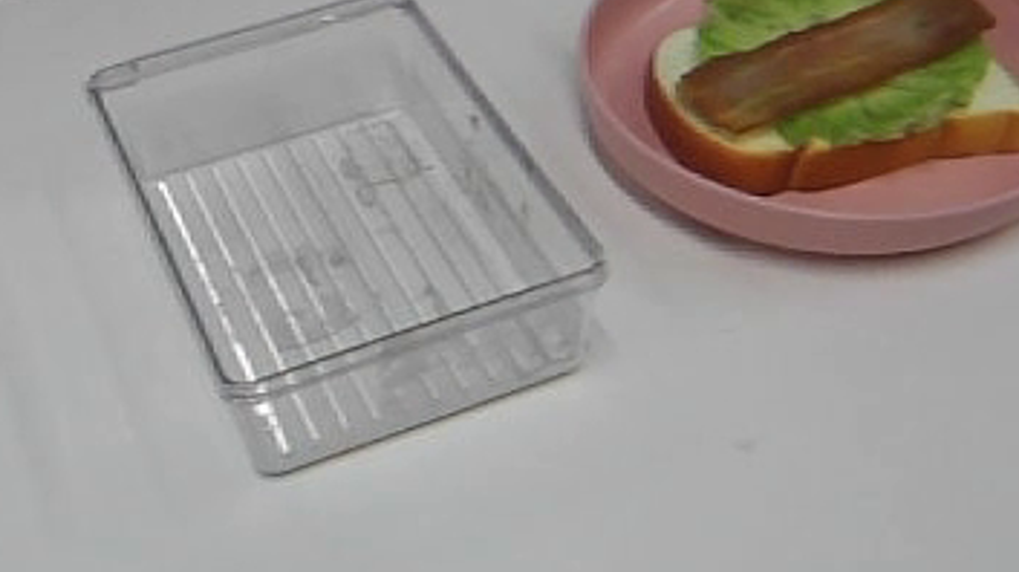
Okay, and how long is the brown bacon strip seen at <757, 88>? 4.9 in
Work out how far the brown bacon strip seen at <757, 88> is from the camera's viewpoint. 21.6 in
